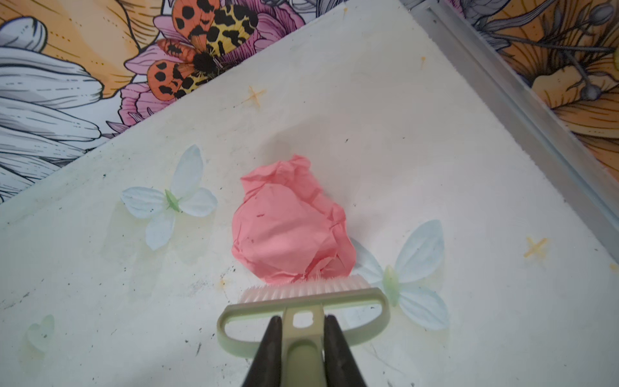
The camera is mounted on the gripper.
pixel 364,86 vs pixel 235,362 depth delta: 41 millimeters.
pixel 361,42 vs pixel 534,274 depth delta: 71 millimeters.
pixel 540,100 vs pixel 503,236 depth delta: 67 millimeters.
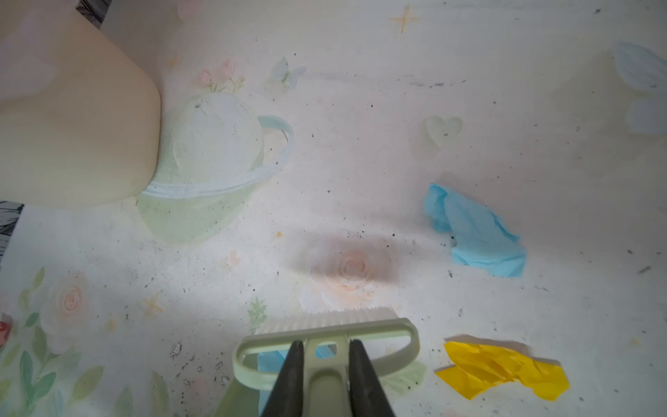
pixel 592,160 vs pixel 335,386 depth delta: 127 millimeters.
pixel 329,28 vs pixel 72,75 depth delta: 69 millimeters.
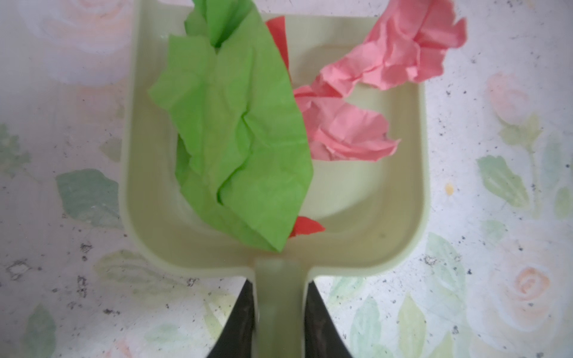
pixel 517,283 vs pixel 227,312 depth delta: 24 millimeters.
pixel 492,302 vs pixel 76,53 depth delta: 22 millimeters.
